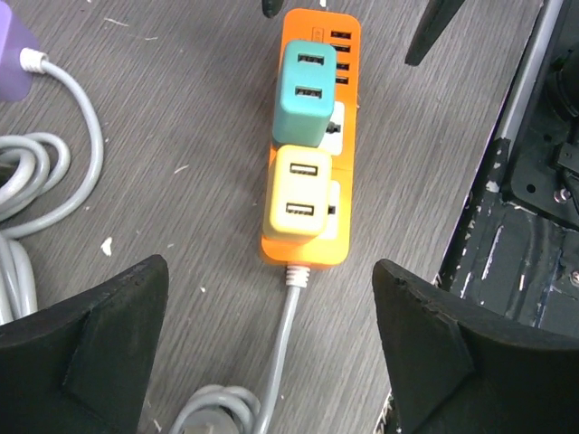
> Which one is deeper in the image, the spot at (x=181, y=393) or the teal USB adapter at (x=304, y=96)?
the spot at (x=181, y=393)
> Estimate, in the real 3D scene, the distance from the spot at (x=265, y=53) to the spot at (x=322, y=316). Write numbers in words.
one hundred eighty millimetres
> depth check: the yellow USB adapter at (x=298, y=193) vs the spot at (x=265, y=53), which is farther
the spot at (x=265, y=53)
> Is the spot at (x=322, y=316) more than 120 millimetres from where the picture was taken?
yes
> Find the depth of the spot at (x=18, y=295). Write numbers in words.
one hundred eighty-nine millimetres
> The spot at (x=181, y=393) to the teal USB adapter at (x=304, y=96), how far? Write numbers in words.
one hundred seventy-five millimetres
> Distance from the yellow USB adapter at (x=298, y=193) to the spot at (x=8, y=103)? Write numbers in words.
two hundred four millimetres
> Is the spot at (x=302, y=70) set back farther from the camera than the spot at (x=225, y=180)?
no
